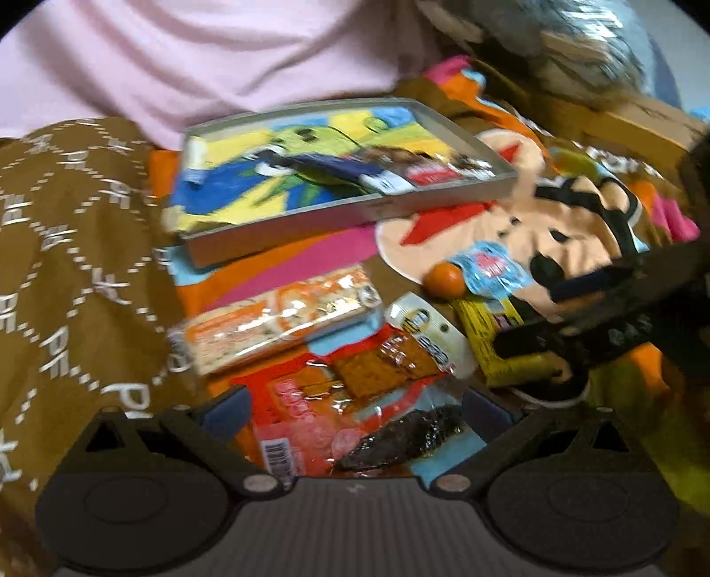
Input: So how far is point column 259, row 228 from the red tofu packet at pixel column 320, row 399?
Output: The distance is about 139mm.
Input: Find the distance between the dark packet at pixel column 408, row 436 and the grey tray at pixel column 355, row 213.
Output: It comes to 186mm.
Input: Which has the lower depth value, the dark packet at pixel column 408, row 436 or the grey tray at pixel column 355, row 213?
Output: The dark packet, by the look of it.
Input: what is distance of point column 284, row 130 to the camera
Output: Maybe 402mm.
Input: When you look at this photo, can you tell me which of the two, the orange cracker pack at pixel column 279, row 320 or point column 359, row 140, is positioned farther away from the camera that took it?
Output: Point column 359, row 140 is further away.
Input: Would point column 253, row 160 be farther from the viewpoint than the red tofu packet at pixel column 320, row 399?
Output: Yes.
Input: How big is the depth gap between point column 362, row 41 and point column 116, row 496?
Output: 429mm behind.
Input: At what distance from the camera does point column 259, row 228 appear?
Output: It's roughly 245mm from the lens.
